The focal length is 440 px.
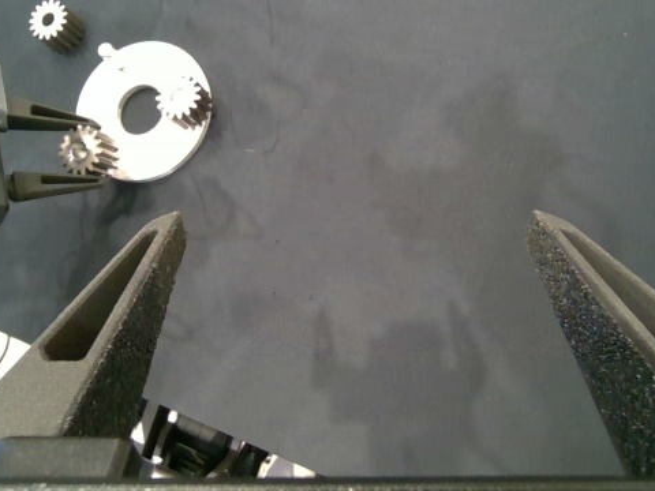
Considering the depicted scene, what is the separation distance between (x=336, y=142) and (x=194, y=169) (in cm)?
13.2

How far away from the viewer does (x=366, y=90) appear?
38.9cm

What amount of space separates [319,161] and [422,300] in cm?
14.6

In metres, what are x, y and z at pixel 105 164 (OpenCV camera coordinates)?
(-0.202, -0.074, 0.396)

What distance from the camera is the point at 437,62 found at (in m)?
0.383

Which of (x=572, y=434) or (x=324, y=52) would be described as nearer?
(x=572, y=434)

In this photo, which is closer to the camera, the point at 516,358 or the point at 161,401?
the point at 516,358

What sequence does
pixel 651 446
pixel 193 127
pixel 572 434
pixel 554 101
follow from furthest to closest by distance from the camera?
pixel 193 127 > pixel 554 101 > pixel 572 434 > pixel 651 446

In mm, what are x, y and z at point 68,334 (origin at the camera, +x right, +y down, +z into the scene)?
(-50, 17, 83)

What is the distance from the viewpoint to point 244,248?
1.265ft

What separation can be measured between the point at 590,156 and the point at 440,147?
4.56 inches

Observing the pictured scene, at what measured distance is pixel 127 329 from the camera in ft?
0.283

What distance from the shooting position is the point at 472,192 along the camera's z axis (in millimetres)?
364

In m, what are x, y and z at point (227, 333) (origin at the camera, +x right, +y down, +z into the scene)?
(-0.086, 0.075, 0.378)

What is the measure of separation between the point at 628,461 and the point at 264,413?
0.315 meters

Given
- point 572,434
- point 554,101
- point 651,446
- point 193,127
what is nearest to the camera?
point 651,446

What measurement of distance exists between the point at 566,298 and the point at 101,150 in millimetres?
396

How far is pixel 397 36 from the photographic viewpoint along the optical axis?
391 millimetres

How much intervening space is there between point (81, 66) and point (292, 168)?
250 mm

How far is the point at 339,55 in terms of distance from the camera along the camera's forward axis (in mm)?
397

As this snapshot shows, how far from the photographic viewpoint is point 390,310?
361 mm

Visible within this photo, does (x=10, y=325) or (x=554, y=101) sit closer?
(x=554, y=101)

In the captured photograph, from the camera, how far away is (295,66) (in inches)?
15.83
